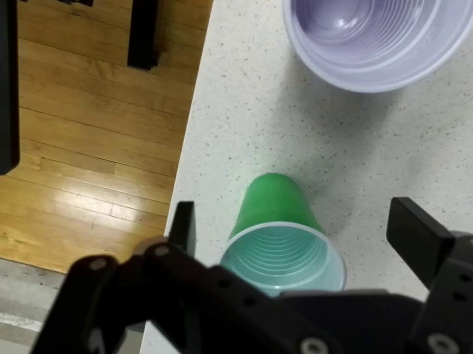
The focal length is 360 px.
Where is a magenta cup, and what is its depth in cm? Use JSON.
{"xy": [373, 43], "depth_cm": 26.8}
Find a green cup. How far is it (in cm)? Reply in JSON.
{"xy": [281, 254], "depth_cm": 30.8}
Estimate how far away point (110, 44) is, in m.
1.094
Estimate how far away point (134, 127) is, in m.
1.196
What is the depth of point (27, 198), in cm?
132.6
